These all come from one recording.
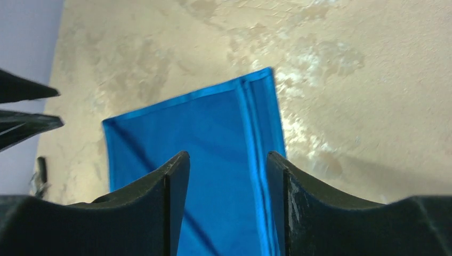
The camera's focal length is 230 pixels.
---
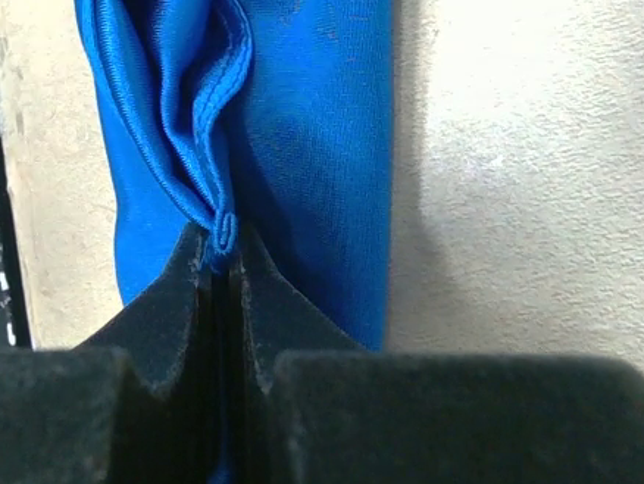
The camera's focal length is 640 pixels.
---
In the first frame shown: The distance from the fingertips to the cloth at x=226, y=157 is 9 centimetres.
